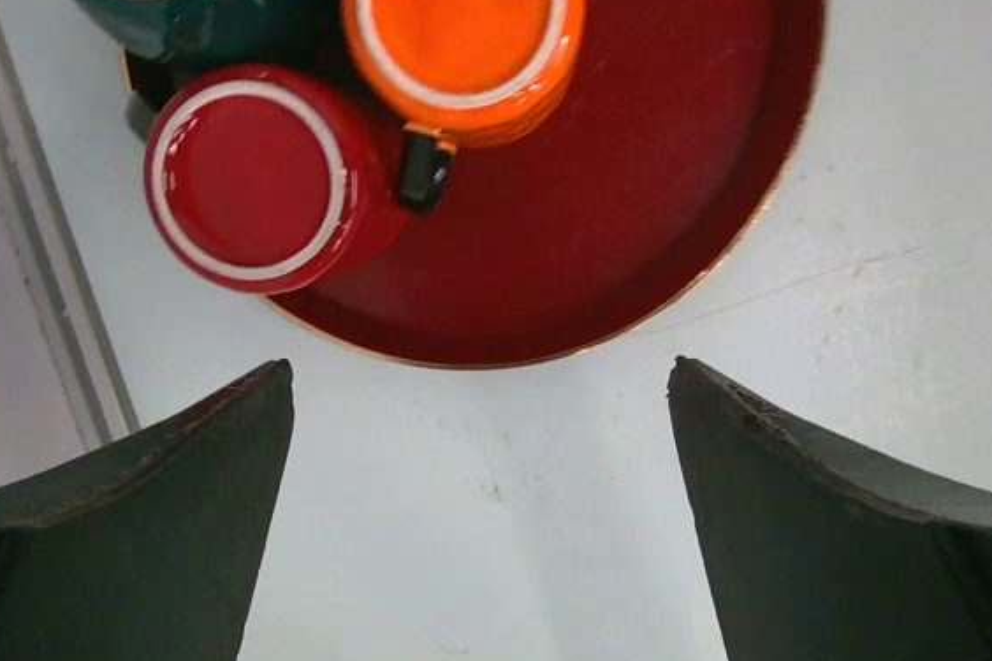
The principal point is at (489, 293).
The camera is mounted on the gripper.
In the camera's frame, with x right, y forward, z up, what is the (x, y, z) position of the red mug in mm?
(-77, 236, 40)
